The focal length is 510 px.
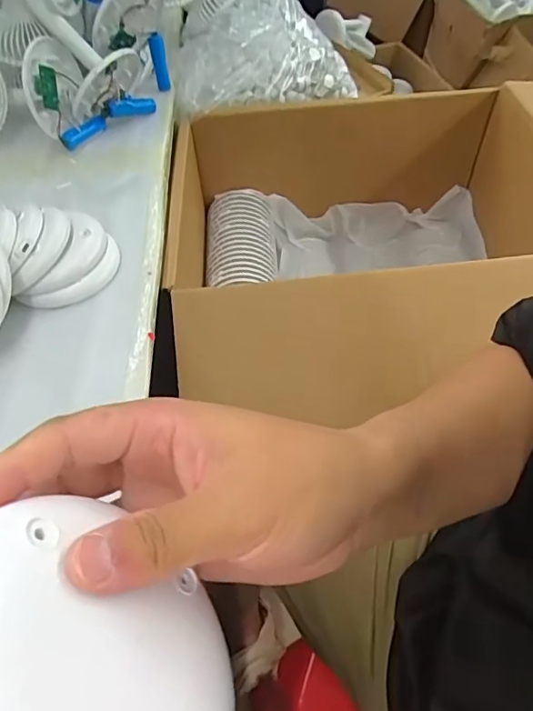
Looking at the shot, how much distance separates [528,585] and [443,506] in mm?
72

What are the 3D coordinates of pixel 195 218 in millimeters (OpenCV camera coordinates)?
(-112, -214, 802)

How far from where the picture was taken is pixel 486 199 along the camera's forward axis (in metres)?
0.866

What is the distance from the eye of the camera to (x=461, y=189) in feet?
2.858

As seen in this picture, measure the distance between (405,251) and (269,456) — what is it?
80.4cm

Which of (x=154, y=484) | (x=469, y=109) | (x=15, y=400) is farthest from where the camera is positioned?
(x=469, y=109)

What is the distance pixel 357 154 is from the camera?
0.841 metres

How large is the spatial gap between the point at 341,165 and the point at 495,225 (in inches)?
11.35

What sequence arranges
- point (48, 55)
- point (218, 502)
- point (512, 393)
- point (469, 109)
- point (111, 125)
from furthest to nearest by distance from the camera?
point (469, 109), point (111, 125), point (48, 55), point (512, 393), point (218, 502)

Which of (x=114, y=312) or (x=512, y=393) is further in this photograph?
(x=114, y=312)

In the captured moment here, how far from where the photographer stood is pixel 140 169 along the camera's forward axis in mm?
603

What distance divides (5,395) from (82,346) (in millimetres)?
73

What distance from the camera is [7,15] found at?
621 millimetres

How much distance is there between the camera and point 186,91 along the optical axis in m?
0.757

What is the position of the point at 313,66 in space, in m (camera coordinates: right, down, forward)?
(0.075, -0.460, 0.819)

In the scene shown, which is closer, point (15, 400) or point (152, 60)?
point (15, 400)

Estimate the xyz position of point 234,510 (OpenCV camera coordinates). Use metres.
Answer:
(-0.010, 0.050, 0.167)

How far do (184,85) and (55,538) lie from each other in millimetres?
747

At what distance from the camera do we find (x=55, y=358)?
442 mm

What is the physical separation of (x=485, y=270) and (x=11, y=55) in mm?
614

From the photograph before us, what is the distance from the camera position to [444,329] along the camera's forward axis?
1.652ft

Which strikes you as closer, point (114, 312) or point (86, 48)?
point (114, 312)

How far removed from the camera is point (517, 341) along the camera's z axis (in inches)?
13.16
